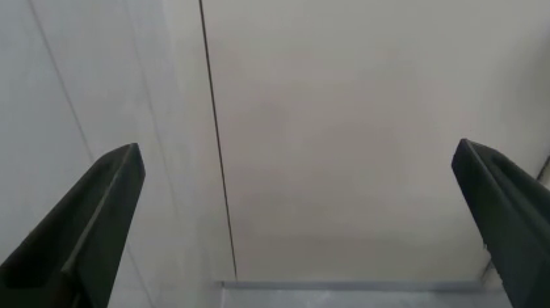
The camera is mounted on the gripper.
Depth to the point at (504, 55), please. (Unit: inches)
I'd say 16.2 in.
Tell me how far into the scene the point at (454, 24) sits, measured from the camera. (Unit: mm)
388 mm from the camera.
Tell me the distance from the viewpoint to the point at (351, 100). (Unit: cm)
Estimated at 43.9 cm.
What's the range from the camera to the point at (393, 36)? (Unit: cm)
Around 39.3 cm.
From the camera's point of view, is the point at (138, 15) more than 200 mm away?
yes
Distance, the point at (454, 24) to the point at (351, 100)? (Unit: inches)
Roughly 4.5 in in a straight line.
